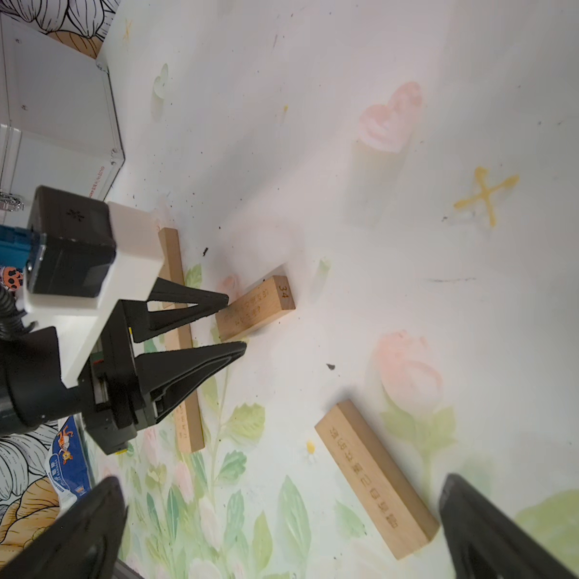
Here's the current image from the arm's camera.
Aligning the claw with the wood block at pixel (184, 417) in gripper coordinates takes 3.7 inches to the left and 5.7 inches down.
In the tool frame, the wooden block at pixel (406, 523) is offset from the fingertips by 2.5 inches to the right, 3.2 inches down and 1.5 inches forward.
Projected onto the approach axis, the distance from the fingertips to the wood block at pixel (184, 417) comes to 6.7 inches.
